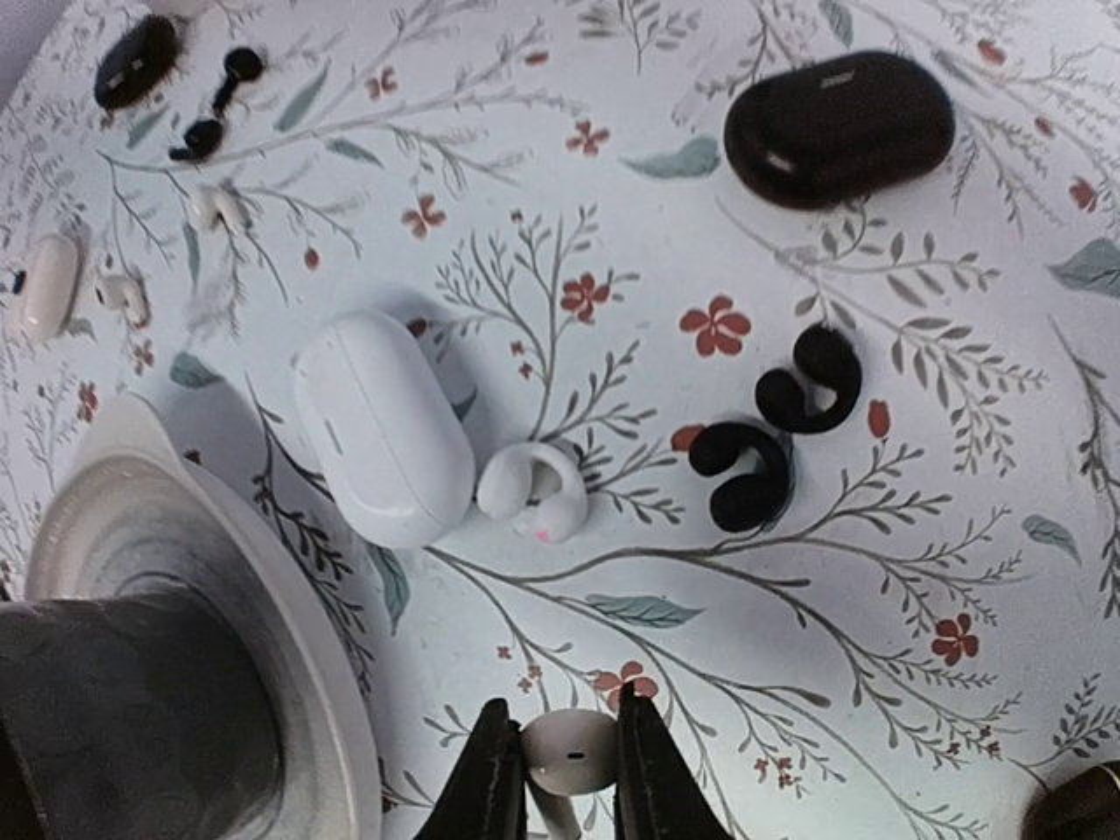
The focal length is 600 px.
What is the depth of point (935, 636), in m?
0.125
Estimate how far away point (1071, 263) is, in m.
0.124
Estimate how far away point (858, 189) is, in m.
0.132
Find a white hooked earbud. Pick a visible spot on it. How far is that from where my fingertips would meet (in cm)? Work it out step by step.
Where the fingertips would meet: pixel (569, 722), depth ≈ 9.3 cm
White hooked earbud: pixel (508, 476), depth ≈ 14.4 cm
Ahead = object depth - fingertip depth = 14.4 - 9.3 = 5.1 cm
Right of the fingertips ≈ -1.4 cm
Down from the fingertips ≈ -3.8 cm
Straight-line distance = √(ahead² + right² + down²) = √(5.1² + (-1.4)² + (-3.8)²) = 6.5 cm
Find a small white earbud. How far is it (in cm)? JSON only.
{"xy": [118, 293], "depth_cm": 19.4}
